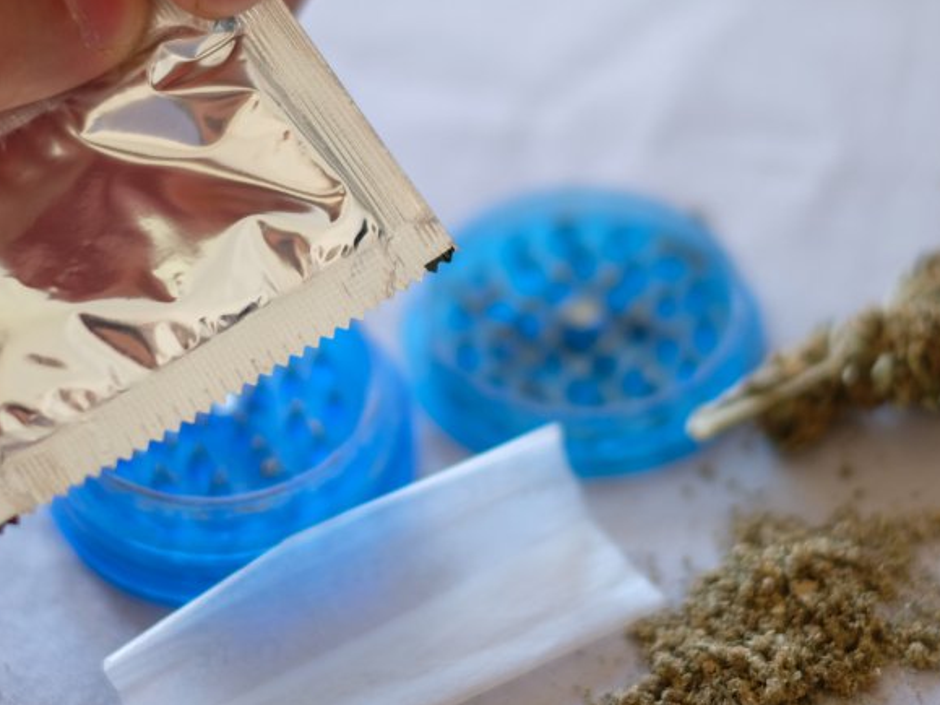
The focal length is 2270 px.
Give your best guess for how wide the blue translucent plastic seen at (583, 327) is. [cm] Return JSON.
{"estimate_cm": 5.2}

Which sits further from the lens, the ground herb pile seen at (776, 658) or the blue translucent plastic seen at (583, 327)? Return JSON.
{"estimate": "blue translucent plastic"}

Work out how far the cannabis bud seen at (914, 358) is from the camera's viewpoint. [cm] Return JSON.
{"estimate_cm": 30.7}

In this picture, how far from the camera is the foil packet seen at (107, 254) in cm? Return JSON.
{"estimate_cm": 27.1}

